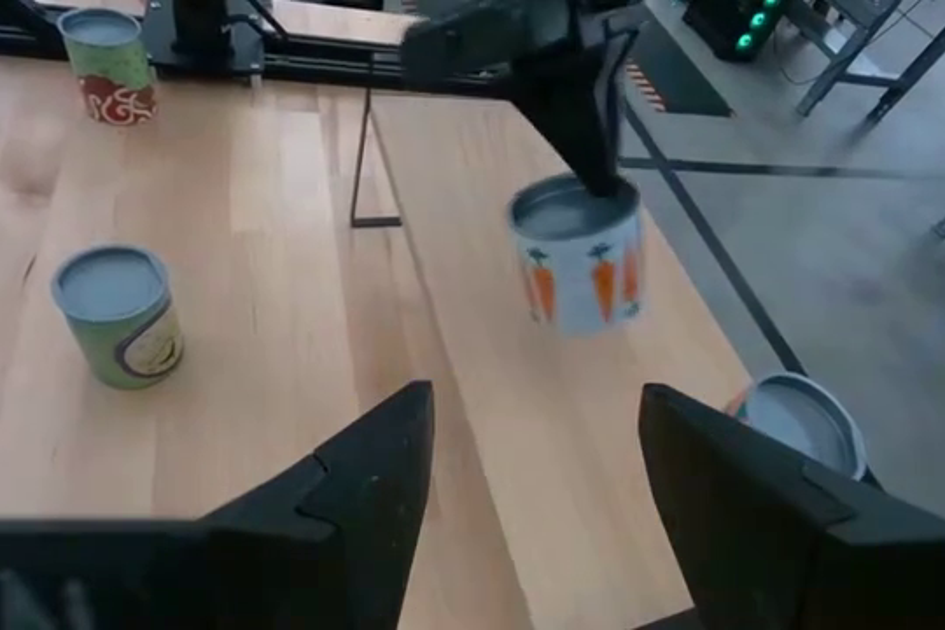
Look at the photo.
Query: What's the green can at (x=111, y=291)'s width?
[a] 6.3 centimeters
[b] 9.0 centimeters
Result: [a] 6.3 centimeters
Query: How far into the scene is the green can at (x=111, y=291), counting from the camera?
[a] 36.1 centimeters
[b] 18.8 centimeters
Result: [a] 36.1 centimeters
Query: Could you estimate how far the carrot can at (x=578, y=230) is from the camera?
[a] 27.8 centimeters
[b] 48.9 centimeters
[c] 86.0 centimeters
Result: [a] 27.8 centimeters
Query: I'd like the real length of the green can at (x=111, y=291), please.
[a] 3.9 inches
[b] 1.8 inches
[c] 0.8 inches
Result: [a] 3.9 inches
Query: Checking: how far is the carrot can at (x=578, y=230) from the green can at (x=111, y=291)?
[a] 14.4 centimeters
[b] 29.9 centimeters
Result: [b] 29.9 centimeters
